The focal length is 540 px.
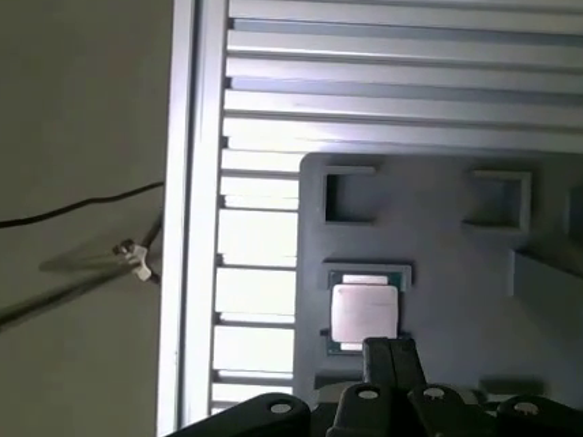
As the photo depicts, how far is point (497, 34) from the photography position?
34.2cm

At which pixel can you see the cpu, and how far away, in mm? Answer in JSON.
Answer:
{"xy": [364, 313], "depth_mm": 342}

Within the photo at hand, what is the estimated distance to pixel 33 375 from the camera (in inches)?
50.95

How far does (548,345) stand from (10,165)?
3.998 ft

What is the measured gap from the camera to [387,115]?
0.354 metres

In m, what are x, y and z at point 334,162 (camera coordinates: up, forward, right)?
(0.037, 0.352, 0.029)

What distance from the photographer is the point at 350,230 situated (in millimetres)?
354

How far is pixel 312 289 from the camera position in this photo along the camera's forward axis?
1.175 feet

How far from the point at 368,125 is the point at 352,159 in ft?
0.087

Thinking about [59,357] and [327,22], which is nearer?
[327,22]

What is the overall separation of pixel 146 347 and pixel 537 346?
1.055 metres

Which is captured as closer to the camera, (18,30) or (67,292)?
(67,292)

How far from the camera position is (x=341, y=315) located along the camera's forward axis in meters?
0.344

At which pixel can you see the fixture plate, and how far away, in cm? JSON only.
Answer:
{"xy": [457, 256], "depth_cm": 34.9}

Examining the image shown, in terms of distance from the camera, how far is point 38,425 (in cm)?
130.7

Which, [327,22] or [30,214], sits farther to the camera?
[30,214]

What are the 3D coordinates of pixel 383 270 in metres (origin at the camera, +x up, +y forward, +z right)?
(-0.033, 0.343, 0.059)

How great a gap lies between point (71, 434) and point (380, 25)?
126.5 cm

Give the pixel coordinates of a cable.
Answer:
[36, 221]

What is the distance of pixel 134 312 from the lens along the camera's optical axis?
125.7 cm
